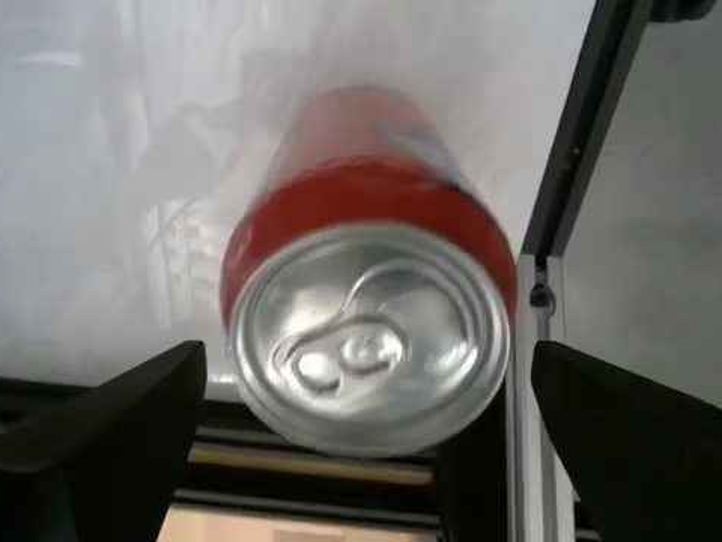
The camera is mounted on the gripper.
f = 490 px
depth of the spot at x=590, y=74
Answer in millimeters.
197 millimeters or so.
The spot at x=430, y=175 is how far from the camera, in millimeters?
104 millimeters, roughly.
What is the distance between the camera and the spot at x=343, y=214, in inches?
Estimated at 3.7 inches.
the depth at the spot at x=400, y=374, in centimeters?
10.7 centimeters from the camera.
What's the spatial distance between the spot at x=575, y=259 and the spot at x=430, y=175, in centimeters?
Around 16.7 centimeters, point to point.
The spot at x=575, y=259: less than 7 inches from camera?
No.
